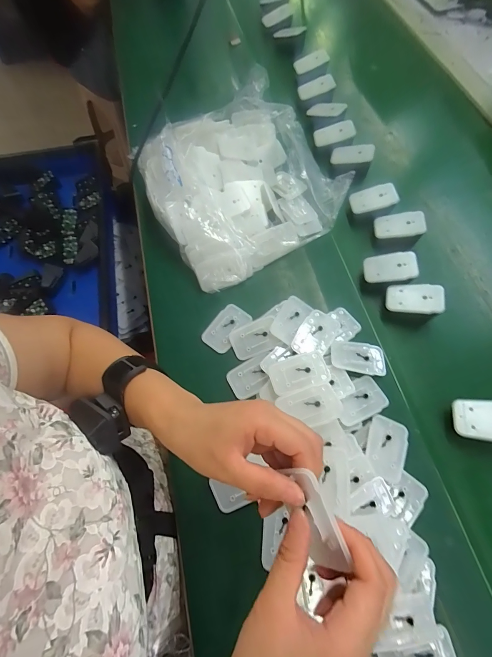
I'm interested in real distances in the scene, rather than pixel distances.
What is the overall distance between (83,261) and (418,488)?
0.705m

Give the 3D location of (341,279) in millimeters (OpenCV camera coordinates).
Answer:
(144, -74, 478)

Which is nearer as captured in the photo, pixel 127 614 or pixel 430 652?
pixel 127 614

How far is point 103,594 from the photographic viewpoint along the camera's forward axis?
19.8cm

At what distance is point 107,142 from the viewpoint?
4.477ft

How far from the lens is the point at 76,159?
73.2 cm

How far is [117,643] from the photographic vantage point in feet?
0.625

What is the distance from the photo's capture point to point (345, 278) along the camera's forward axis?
478 millimetres

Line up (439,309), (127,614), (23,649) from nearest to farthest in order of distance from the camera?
(23,649), (127,614), (439,309)

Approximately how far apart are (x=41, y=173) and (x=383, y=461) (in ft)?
2.936

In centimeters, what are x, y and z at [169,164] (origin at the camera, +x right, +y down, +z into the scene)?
(-10.9, -23.4, 45.2)

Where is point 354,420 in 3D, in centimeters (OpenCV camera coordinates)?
(12.8, 10.9, 37.3)

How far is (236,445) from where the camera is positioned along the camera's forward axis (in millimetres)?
221

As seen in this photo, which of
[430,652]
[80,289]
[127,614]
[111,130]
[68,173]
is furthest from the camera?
[111,130]

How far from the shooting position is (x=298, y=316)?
43.4cm

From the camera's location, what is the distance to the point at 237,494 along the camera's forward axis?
13.87 inches

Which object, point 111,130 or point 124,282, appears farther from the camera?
point 111,130

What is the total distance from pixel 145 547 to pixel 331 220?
46.5cm

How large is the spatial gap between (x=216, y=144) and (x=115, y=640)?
0.579 metres

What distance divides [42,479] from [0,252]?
70.4 cm

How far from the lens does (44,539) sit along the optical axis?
0.188 metres

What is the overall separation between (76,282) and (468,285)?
2.364ft

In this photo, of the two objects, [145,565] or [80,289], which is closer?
[145,565]
